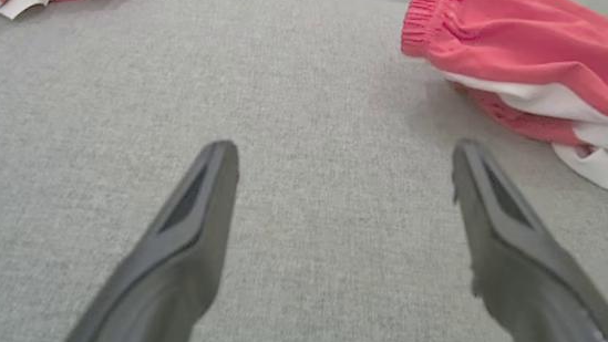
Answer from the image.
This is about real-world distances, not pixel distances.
Q1. how far is it the point at (306, 334) to the point at (390, 314)
A1. The distance is about 1.2 inches.

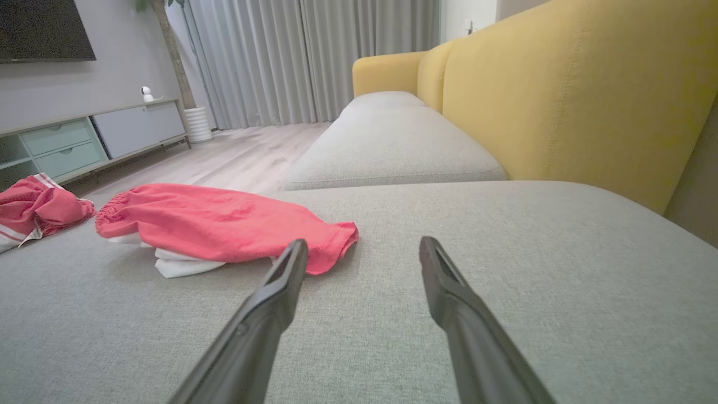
Q2. how far is it the point at (514, 209) to the point at (94, 21)
A2. The distance is about 136.4 inches.

